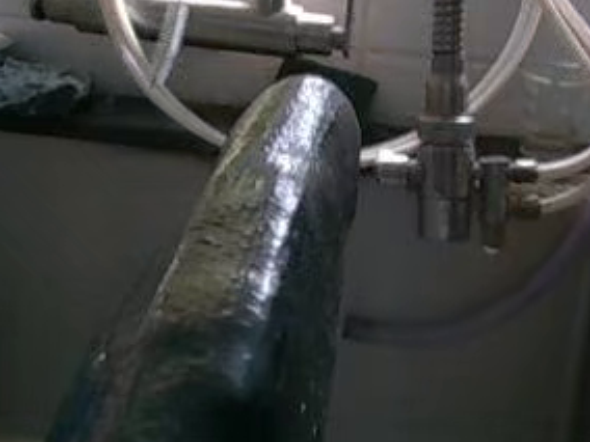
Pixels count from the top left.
How far would I have to move to get from point (269, 254) to point (185, 19) in a straight line?
[A] 7 inches
[B] 17 inches
[C] 5 inches
[D] 11 inches
B

If I drew a straight line from point (275, 100) to point (391, 179), how long would it be?
[A] 10 inches
[B] 6 inches
A

i need the depth for point (418, 185)
[A] 6 inches
[B] 14 inches
B

At what distance from the camera does point (212, 50) appear?
[A] 32 inches
[B] 20 inches
[C] 82 inches
[D] 51 inches
B

Is the distance from the camera to point (185, 19) smaller than the distance from the camera to point (391, 179)?
[A] No
[B] Yes
A

Tell me the distance from the viewpoint to point (275, 100).
[A] 8 inches
[B] 2 inches
[C] 4 inches
[D] 16 inches
C

how far away is point (437, 216) from the camera in this shot
[A] 13 inches
[B] 21 inches
A

